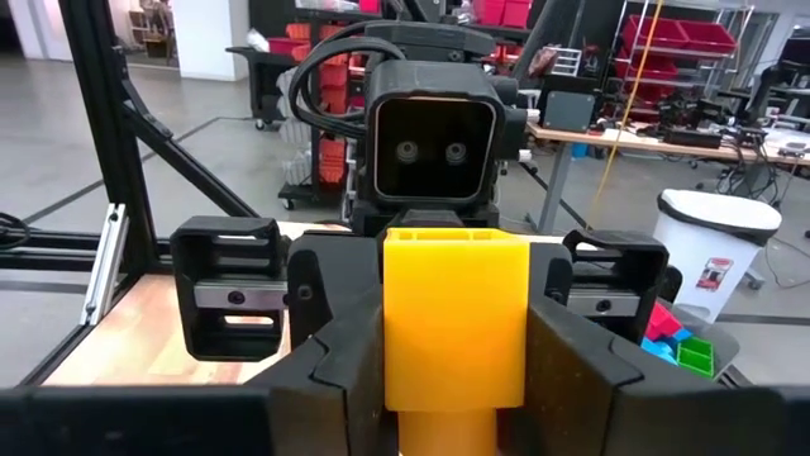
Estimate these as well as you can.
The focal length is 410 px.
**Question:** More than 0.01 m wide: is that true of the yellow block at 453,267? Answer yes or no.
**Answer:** yes

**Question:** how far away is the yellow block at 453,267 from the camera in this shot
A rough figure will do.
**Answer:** 8 cm

